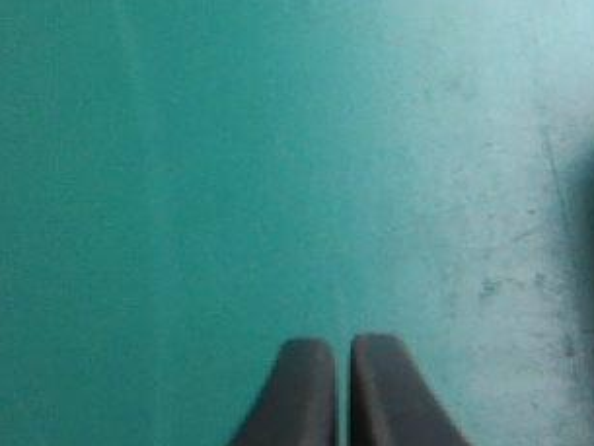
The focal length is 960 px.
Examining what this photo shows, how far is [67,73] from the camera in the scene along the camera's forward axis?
377mm

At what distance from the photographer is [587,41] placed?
0.350 metres

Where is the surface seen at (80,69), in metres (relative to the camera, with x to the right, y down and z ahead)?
(-0.084, -0.060, 0.376)

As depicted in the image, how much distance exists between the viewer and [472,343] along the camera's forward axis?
12.86 inches

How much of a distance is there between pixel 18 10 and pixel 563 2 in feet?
0.705

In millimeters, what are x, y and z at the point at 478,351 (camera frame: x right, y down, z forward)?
(61, 43, 326)

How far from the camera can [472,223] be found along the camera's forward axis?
33.7 cm

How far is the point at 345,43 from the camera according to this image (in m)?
0.363

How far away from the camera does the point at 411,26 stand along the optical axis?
14.22 inches

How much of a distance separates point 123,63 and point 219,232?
0.260 feet

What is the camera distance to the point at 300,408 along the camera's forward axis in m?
0.098

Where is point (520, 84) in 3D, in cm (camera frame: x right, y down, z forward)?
(8.2, -5.1, 34.9)

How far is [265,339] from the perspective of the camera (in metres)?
0.335

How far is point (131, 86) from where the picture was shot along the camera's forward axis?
0.371 meters
